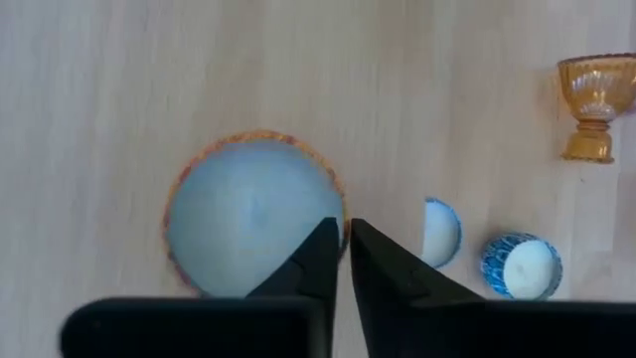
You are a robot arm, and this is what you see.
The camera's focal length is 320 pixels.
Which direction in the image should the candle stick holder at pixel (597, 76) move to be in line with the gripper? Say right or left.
left
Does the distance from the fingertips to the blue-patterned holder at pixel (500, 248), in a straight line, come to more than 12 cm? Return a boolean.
true
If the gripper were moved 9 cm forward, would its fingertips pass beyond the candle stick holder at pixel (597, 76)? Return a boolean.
false
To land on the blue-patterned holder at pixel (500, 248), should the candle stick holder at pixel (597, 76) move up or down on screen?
down
